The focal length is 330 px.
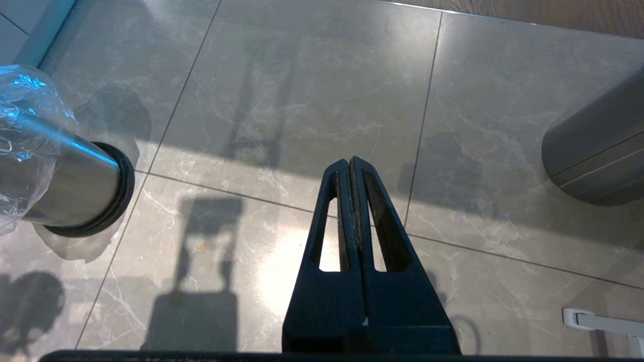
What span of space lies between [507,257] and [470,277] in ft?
0.28

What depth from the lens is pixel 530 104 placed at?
2.376 feet

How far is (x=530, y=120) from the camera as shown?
713 mm

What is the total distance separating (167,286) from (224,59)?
550mm

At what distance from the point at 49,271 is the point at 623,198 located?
1.19 m

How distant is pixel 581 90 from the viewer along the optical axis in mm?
727

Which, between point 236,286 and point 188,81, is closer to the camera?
point 236,286

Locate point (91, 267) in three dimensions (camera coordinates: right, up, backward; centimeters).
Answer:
(-49.5, -17.3, -68.2)

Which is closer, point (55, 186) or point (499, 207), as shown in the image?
point (55, 186)

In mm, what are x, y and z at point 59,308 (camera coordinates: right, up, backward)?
(-547, -252, -661)

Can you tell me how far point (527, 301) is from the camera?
2.004 ft

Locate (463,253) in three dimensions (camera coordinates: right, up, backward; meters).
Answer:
(0.278, -0.135, -0.640)

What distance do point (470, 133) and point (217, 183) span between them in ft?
1.89

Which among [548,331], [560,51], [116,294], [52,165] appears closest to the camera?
[52,165]

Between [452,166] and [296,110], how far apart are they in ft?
1.22

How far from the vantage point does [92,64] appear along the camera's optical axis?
819mm

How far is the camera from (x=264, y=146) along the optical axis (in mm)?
736

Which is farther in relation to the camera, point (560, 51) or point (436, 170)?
point (560, 51)

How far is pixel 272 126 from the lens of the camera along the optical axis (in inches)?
29.47

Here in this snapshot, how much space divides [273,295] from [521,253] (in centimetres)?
50.2

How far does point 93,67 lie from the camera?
81.8cm

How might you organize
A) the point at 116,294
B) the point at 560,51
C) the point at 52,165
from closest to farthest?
the point at 52,165, the point at 116,294, the point at 560,51

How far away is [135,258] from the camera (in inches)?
26.86
